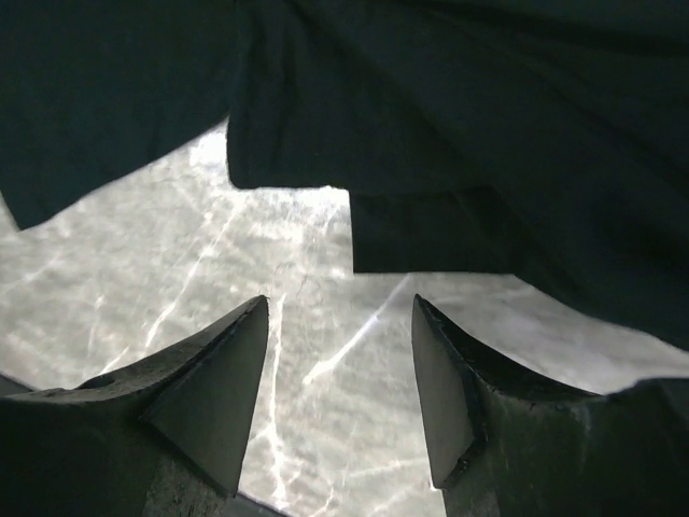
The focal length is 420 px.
From this vantage point, how far off is the point at (52, 203) (inches)? Answer in a sentence.
The estimated depth of the point at (52, 203) from the camera is 8.8 inches.
Can you tell how far the point at (261, 492) is from the camera (inches)? Answer in a sentence.
Along the camera's viewing axis, the point at (261, 492) is 10.1 inches out.
Nearer to camera: the point at (214, 318), or the point at (650, 156)? Answer in a sentence.
Between the point at (650, 156) and the point at (214, 318), the nearer to the camera turns out to be the point at (650, 156).
